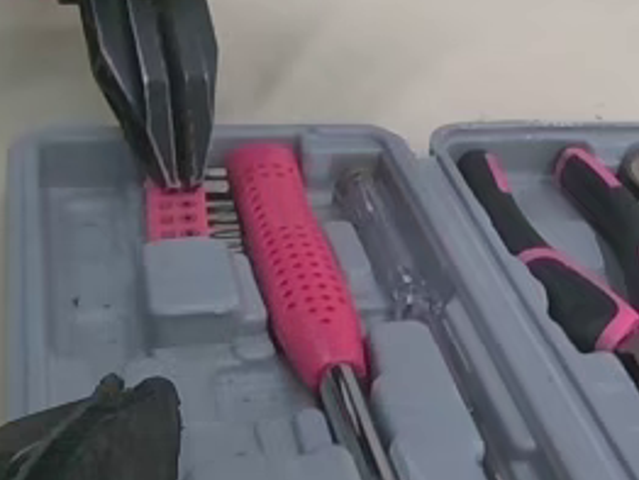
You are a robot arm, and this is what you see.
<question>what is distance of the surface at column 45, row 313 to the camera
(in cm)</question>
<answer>roughly 23.4 centimeters</answer>
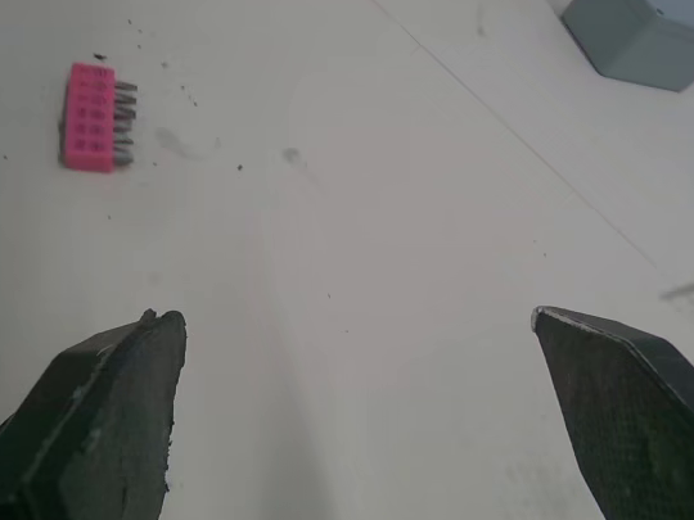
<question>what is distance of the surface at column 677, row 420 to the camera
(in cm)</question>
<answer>roughly 6.2 centimeters</answer>
